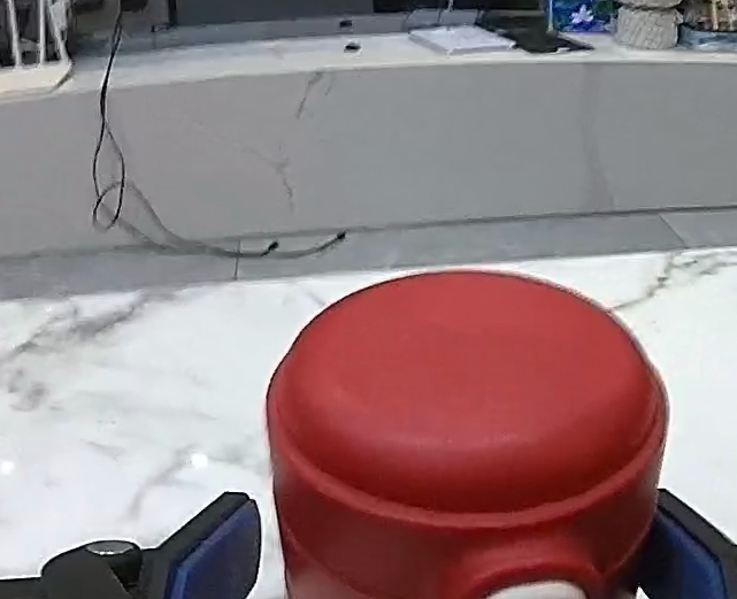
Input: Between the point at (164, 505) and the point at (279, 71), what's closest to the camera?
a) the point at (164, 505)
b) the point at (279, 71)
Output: a)
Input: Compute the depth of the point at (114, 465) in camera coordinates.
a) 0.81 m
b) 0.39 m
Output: b)
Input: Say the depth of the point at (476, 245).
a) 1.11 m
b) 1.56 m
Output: b)
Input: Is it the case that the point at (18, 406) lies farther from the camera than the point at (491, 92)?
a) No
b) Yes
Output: a)
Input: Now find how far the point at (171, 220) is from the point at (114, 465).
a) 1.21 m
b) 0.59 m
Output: a)
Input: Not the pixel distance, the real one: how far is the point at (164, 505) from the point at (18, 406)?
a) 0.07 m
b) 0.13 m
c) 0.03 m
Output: b)
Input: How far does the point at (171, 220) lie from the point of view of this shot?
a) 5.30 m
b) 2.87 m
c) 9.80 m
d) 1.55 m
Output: d)
